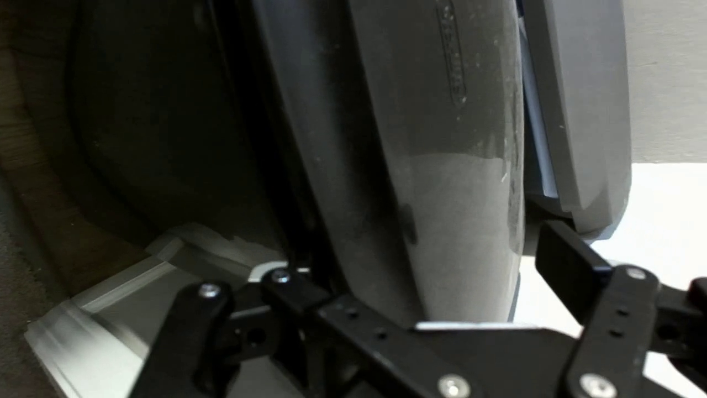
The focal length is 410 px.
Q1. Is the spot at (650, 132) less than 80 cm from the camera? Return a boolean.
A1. True

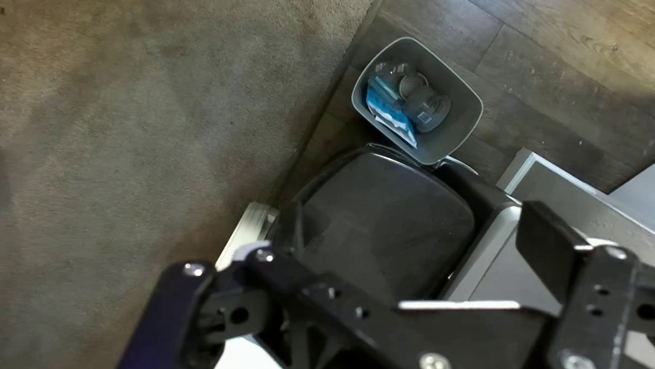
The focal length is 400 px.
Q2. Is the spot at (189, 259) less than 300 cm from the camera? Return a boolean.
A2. True

